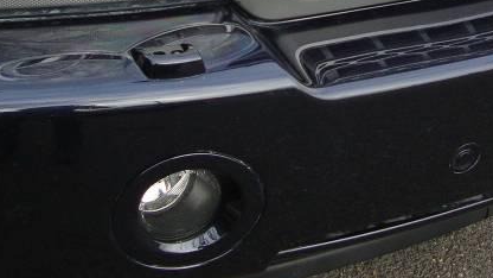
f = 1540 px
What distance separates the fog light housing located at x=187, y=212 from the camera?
Relative to the camera, the fog light housing located at x=187, y=212 sits at a depth of 5.5 feet.
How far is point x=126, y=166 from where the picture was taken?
The camera sees point x=126, y=166 at a depth of 5.2 feet.
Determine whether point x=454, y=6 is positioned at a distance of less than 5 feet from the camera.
no
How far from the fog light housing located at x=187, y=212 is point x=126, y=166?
Measured point to point, point x=126, y=166 and the fog light housing located at x=187, y=212 are 0.4 feet apart.
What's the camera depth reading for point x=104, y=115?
The depth of point x=104, y=115 is 5.1 feet.
